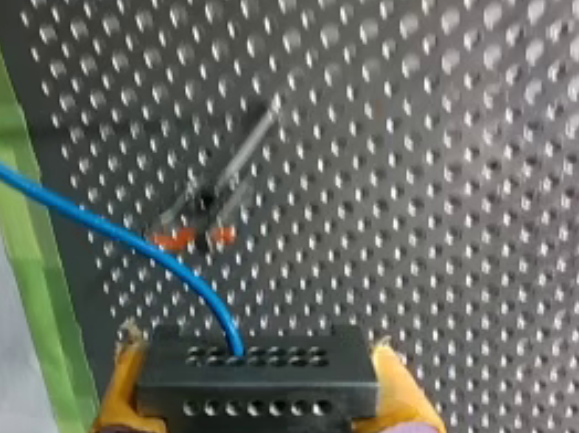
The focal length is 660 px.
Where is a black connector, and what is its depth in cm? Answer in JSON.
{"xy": [261, 370], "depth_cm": 11.6}
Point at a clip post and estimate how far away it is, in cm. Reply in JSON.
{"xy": [217, 197], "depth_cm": 26.8}
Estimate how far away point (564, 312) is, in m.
0.40
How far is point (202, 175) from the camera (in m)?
0.40
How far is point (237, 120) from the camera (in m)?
0.38
